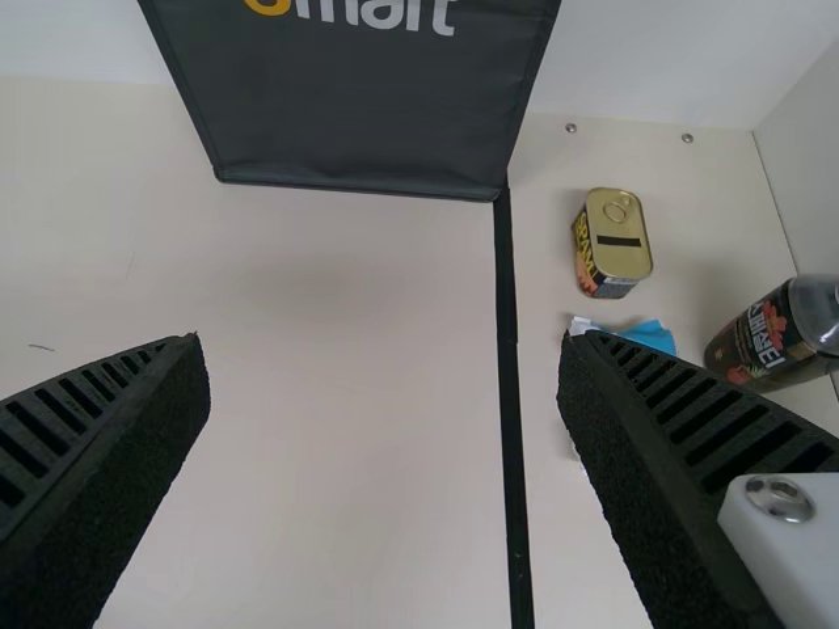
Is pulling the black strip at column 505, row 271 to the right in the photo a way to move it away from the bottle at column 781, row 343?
no
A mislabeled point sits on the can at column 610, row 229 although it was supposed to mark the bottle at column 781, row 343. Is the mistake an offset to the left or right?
left
